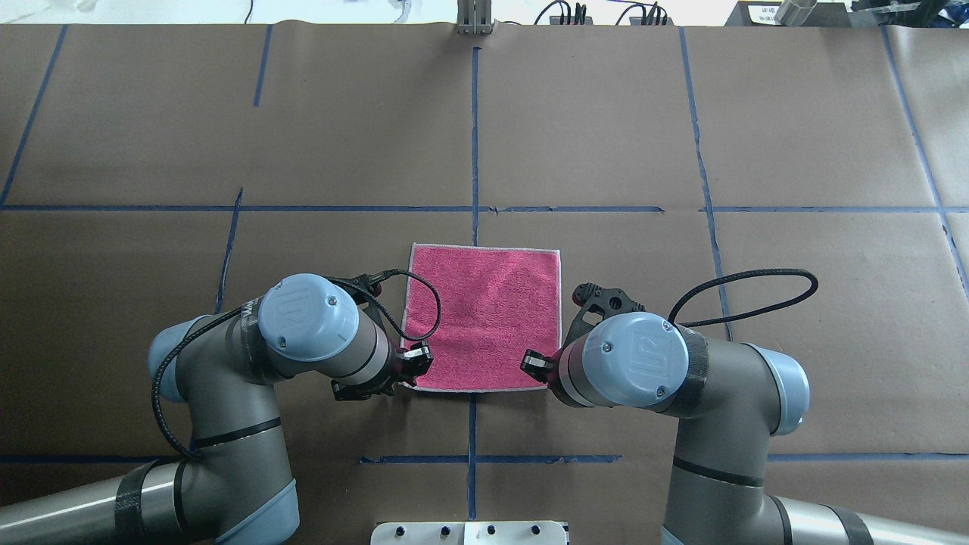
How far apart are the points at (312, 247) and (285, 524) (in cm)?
48.2
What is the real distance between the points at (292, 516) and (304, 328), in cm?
18.6
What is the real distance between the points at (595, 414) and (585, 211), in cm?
33.3
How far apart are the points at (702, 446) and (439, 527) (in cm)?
40.6
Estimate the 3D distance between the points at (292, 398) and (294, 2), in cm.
90.6
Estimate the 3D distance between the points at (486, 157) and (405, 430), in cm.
47.9
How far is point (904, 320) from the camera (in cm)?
83.2
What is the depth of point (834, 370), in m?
0.81
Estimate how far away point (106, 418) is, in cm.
76.7
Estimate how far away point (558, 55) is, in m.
1.02
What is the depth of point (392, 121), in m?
0.96
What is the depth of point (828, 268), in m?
0.86
